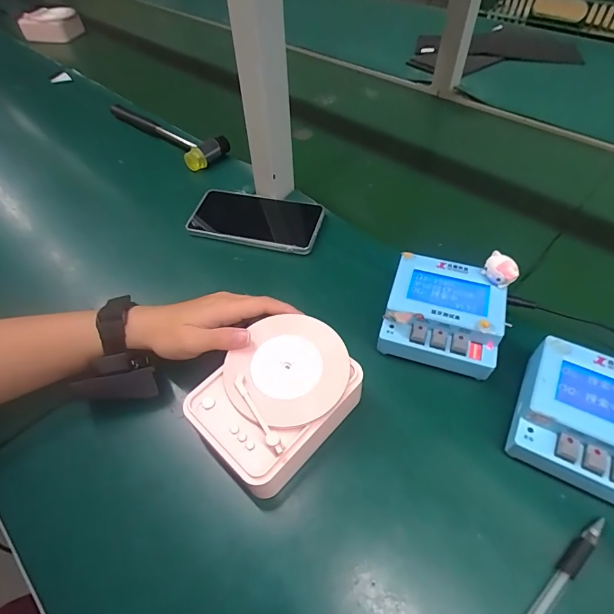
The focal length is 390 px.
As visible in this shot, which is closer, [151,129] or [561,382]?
[561,382]

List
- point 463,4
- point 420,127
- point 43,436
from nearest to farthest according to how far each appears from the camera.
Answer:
point 43,436
point 463,4
point 420,127

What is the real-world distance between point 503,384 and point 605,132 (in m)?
0.717

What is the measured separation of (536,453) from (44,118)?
1298 millimetres

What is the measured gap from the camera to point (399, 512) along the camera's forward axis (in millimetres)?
451

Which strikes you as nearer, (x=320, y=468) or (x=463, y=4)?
(x=320, y=468)

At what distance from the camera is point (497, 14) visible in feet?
3.460

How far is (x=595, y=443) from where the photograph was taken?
0.911 feet

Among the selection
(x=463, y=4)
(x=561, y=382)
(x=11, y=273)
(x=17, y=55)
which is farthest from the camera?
(x=11, y=273)

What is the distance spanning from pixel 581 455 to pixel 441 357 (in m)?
0.119

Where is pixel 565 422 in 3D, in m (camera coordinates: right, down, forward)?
(0.188, 0.084, 0.282)

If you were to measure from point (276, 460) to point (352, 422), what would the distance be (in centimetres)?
22.0

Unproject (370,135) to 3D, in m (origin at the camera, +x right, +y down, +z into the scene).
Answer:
(0.104, -0.280, 0.634)

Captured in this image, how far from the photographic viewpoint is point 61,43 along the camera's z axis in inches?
38.84

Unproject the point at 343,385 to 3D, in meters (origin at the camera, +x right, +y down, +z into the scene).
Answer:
(0.029, 0.063, 0.307)

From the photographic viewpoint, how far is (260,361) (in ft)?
1.055

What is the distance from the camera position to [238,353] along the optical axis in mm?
323

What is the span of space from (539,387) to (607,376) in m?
0.056

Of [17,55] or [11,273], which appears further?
[11,273]

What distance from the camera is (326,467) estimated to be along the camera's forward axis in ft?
1.636

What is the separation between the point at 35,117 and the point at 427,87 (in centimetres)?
102.2

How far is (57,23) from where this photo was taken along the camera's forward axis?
3.155 ft

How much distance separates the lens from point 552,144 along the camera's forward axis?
65.3cm
